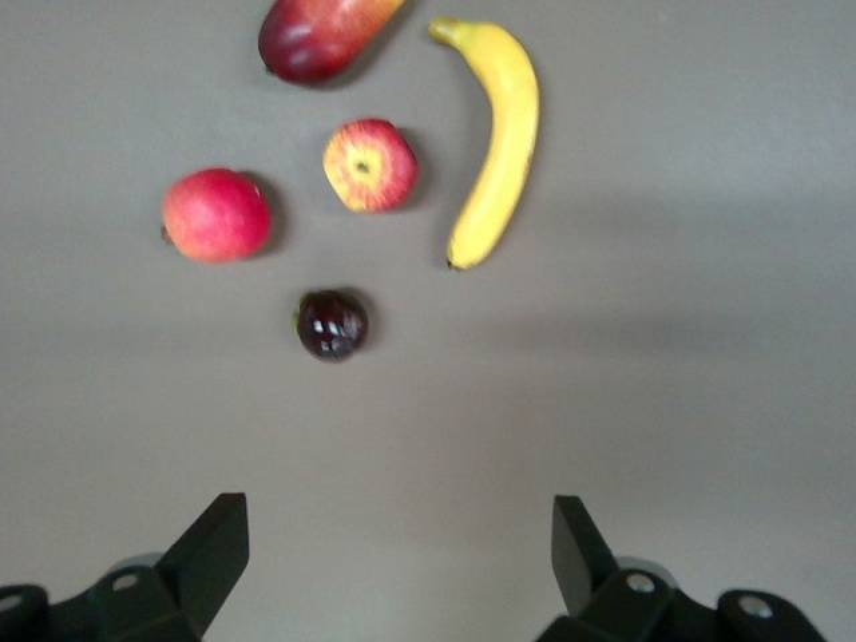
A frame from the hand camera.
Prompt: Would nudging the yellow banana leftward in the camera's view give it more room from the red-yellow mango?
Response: No.

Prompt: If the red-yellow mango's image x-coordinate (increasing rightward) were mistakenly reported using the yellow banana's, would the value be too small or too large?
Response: Too large.

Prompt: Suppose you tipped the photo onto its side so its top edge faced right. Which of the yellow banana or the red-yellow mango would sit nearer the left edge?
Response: The yellow banana.

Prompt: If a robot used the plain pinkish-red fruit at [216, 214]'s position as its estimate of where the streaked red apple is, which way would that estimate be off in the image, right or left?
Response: Left.

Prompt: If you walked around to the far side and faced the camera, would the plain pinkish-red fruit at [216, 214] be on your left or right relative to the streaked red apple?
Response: Right.

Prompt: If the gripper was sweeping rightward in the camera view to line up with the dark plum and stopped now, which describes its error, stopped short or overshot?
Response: Overshot.

